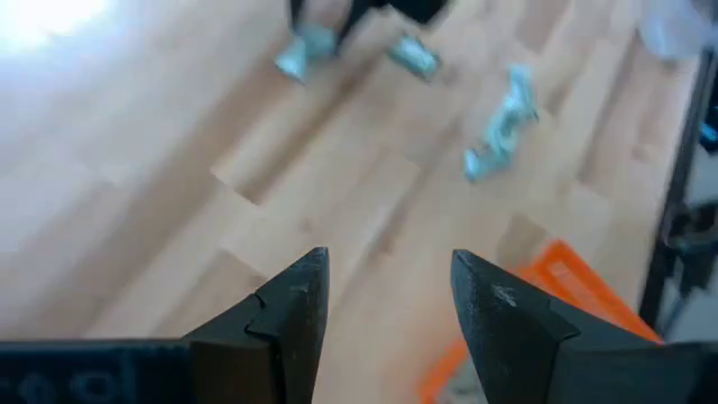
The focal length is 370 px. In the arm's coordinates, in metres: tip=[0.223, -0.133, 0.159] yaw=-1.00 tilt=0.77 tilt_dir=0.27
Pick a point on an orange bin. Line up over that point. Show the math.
Orange bin: pixel (559, 274)
Spot straight below the gripper: (314, 316)
Gap right in the image ≈ 0.171 m
Gap up in the image ≈ 0.028 m
Image right, in the arm's axes = (cos(yaw), sin(yaw)) = (cos(-1.00), sin(-1.00)) = (0.540, -0.841)
Image up, in the arm's axes = (-sin(yaw), cos(yaw)) = (0.841, 0.540)
Move = gap right × image right + gap up × image up = 0.171 × (0.540, -0.841) + 0.028 × (0.841, 0.540) = (0.116, -0.129) m
Goal = tip + move = (0.223, -0.133) + (0.116, -0.129) = (0.339, -0.262) m
Length of the move = √(0.116² + (-0.129)²) = 0.173 m
Lined up before the move (within 0.02 m)? 0.173 ≥ 0.02, so no
